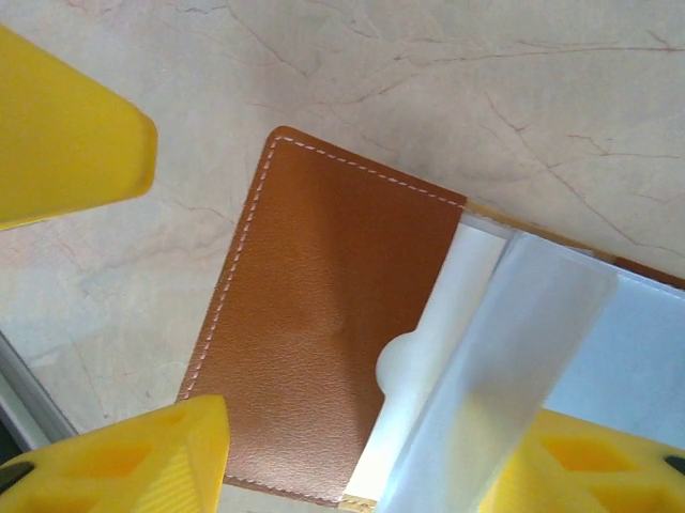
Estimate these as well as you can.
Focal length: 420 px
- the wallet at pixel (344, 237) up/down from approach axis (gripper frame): 2.6 centimeters up
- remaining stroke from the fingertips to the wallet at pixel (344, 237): 4.0 centimeters
